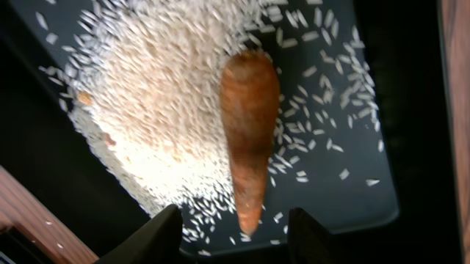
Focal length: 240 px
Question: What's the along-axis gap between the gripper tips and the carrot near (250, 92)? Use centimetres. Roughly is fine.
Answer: 2 cm from the fingertips.

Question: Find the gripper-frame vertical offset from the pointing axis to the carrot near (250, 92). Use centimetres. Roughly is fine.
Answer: Move 5 cm up.

